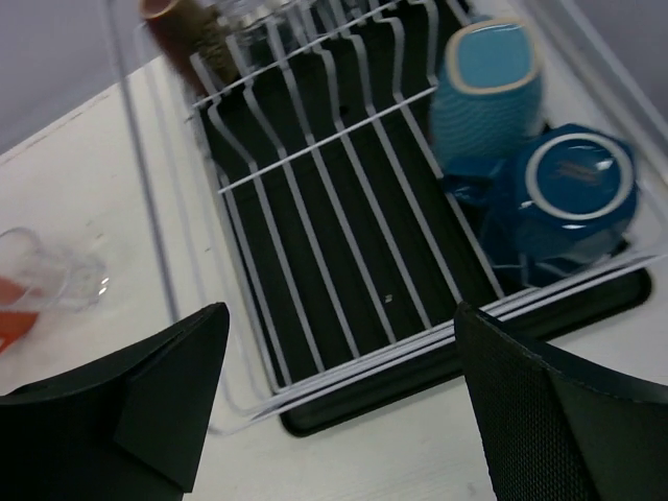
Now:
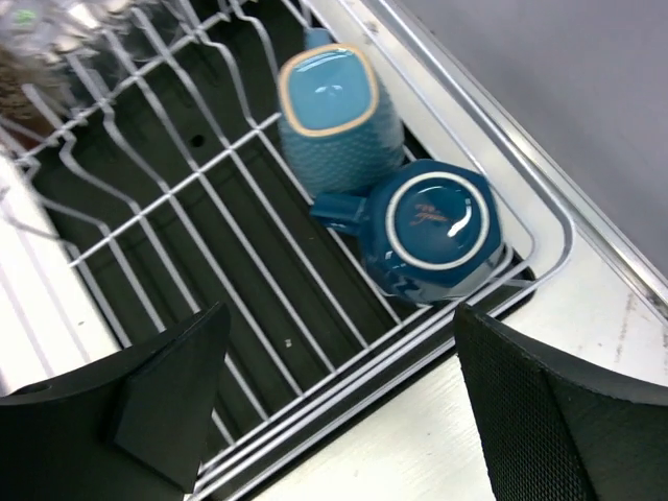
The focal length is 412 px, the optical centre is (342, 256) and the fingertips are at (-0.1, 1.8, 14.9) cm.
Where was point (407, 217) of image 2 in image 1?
[548, 170]
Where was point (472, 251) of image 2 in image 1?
[607, 208]
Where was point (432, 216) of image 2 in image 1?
[572, 173]
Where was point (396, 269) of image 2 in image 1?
[527, 218]
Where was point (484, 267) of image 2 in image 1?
[608, 234]
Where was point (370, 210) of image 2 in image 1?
[509, 164]
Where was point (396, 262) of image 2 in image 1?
[530, 210]
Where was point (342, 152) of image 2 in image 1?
[492, 114]
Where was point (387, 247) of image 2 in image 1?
[524, 197]
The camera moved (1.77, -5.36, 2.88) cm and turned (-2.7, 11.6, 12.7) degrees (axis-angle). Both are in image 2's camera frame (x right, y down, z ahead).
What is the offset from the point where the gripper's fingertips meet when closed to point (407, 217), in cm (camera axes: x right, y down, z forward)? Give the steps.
Same point in image 1: (548, 170)
Lens distortion: small
With the camera's turn undone = (548, 170) rotated by (2.7, -11.6, -12.7) degrees = (431, 124)
Parallax in y = 124 - 217 = -93 px
Pixels from centre = 124 - 256 = -132 px
Depth = (focal length × move down - pixels from centre × move ahead) / parallax = (412 × (-5.36) - (-132) × 2.88) / (-93) = (-2208.32 - (-380.16)) / (-93) = -1828.16 / (-93) = 19.7 cm
Right of the camera = (x - centre x) × depth / focal length = (407 - 342) × 19.7 / 412 = 3.1 cm
Down from the camera = (y - centre y) × depth / focal length = (217 - 256) × 19.7 / 412 = -1.9 cm
Offset = (right, down, depth) - fingertips = (3.1, -1.9, 19.7) - (-0.1, 1.8, 14.9) = (3.2, -3.7, 4.8) cm
Between the fingers? no
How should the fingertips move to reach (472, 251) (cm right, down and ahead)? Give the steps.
Same point in image 1: (607, 208)
Lens distortion: small
With the camera's turn undone = (607, 208) rotated by (2.7, -11.6, -12.7) degrees = (487, 150)
Parallax in y = 150 - 251 = -101 px
Pixels from centre = 150 - 256 = -106 px
Depth = (focal length × move down - pixels from centre × move ahead) / parallax = (412 × (-5.36) - (-106) × 2.88) / (-101) = (-2208.32 - (-305.28)) / (-101) = -1903.04 / (-101) = 18.8 cm
Right of the camera = (x - centre x) × depth / focal length = (472 - 342) × 18.8 / 412 = 5.9 cm
Down from the camera = (y - centre y) × depth / focal length = (251 - 256) × 18.8 / 412 = -0.2 cm
Offset = (right, down, depth) - fingertips = (5.9, -0.2, 18.8) - (-0.1, 1.8, 14.9) = (6.0, -2.0, 3.9) cm
Between the fingers? no
